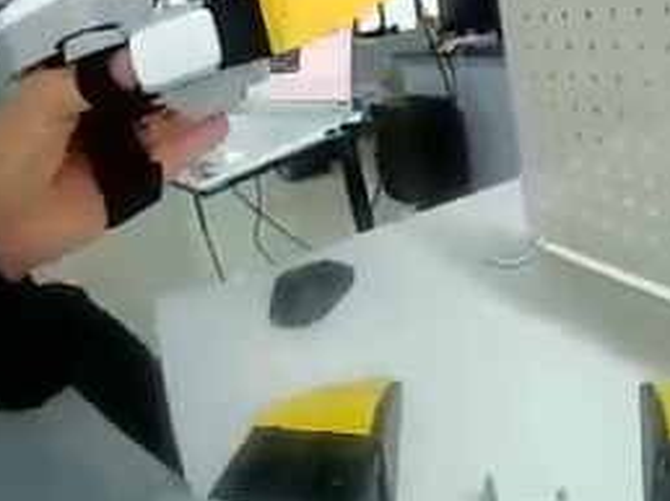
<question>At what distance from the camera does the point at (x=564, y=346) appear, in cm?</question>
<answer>37.6 cm</answer>
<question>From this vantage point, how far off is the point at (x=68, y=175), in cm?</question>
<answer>23.0 cm</answer>
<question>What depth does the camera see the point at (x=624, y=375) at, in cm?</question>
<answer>32.7 cm</answer>
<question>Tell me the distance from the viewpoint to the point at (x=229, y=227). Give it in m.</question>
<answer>3.177 m</answer>
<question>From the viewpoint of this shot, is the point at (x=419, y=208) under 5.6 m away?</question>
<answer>Yes</answer>
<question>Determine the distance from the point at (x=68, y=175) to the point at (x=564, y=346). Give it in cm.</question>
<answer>33.7 cm</answer>
